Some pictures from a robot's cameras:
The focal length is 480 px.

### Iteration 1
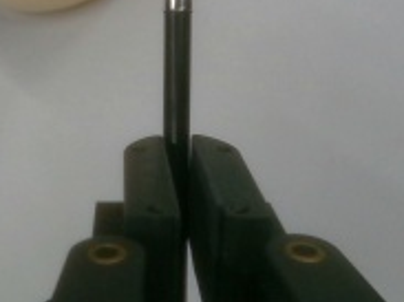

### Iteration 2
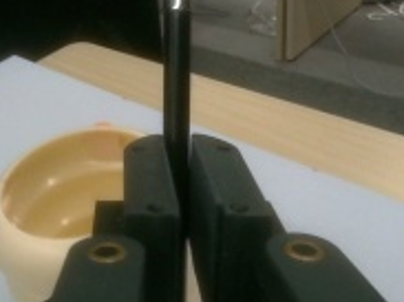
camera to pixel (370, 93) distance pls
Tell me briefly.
Around 172.2cm.

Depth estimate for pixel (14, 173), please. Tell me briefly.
About 23.8cm.

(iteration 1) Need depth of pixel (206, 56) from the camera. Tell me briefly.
23.0cm or so.

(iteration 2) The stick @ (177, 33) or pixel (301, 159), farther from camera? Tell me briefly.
Pixel (301, 159) lies farther out.

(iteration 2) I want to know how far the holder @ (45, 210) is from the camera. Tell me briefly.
Around 26.3cm.

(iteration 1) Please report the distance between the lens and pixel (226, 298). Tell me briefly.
I'd estimate 7.5cm.

